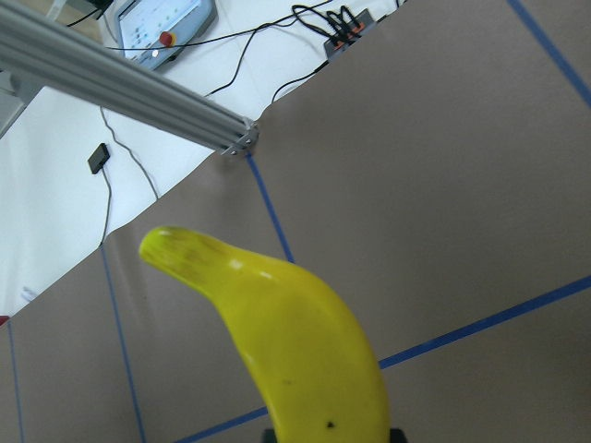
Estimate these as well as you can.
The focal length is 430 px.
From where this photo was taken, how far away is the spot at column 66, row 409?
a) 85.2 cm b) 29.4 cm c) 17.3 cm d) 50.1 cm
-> a
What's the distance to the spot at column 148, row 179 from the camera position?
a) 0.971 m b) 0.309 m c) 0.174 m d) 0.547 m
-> a
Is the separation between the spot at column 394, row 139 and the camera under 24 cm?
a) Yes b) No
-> b
